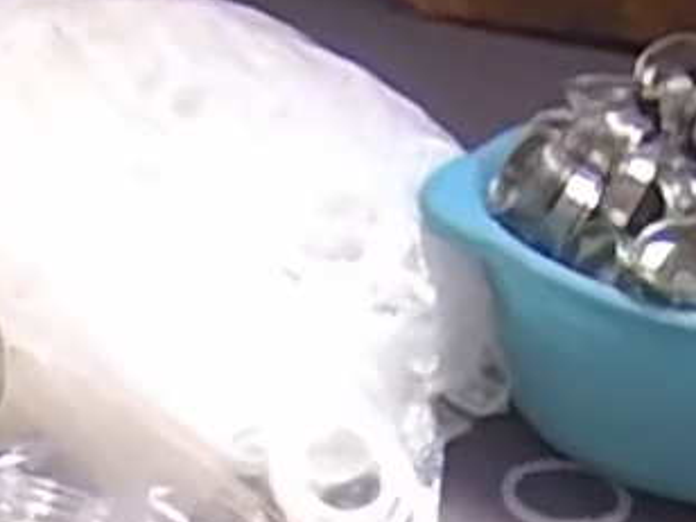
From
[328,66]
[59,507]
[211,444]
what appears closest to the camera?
[59,507]

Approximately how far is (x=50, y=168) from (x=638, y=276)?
10.68 inches

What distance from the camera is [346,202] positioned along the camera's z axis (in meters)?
0.723

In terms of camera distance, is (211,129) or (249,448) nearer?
(249,448)

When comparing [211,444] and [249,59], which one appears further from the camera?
[249,59]

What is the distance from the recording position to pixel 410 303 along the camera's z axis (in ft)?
2.295

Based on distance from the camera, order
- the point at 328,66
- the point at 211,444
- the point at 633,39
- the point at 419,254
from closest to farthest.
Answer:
1. the point at 211,444
2. the point at 419,254
3. the point at 328,66
4. the point at 633,39

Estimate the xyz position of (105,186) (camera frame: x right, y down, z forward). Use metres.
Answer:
(-0.111, -0.034, 0.687)

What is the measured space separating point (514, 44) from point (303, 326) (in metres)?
0.782

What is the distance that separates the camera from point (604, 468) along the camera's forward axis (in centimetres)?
68.9

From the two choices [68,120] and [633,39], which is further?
[633,39]

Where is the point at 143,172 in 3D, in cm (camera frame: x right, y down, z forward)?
(-9.5, -4.1, 69.9)

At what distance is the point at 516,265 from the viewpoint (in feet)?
2.184

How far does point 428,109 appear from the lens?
0.788m

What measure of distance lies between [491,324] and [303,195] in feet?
0.365

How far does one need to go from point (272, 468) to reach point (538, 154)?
0.637 ft

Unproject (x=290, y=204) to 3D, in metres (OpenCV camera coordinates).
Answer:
(-0.028, -0.027, 0.722)

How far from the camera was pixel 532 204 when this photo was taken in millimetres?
694

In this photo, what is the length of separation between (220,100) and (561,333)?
0.227 m

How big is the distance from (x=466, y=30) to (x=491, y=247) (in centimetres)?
81.8

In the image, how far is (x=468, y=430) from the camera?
0.714 meters

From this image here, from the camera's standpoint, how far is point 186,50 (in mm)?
782

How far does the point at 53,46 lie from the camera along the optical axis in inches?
28.99
